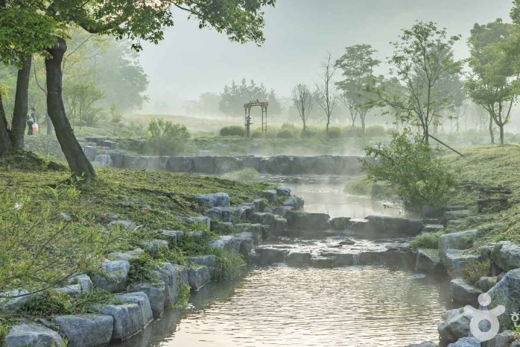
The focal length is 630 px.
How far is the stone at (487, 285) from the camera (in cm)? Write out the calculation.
Edge pixels: (481, 291), (498, 276)
Physical span ≈ 30.2 cm
Span in pixels = √((498 - 481)² + (291 - 276)²) = 23 px
Distance from the camera = focal length × physical span / span in pixels = 630 × 30.2 / 23 = 827.2 cm
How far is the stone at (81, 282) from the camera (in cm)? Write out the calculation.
Edge pixels: (68, 282), (92, 282)
Physical span ≈ 26.8 cm
Span in pixels = 92 - 68 = 24 px
Distance from the camera = focal length × physical span / span in pixels = 630 × 26.8 / 24 = 703.5 cm
